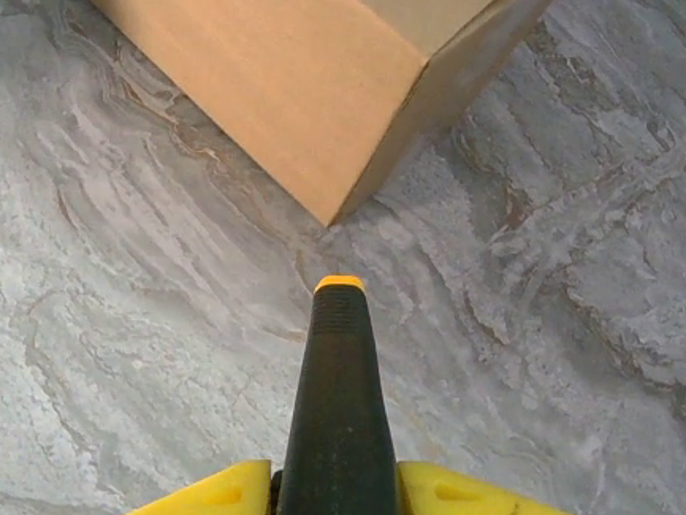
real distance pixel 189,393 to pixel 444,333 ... 14.9 cm
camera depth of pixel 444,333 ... 36.4 cm
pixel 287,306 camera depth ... 34.5 cm
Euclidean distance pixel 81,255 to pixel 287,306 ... 11.3 cm
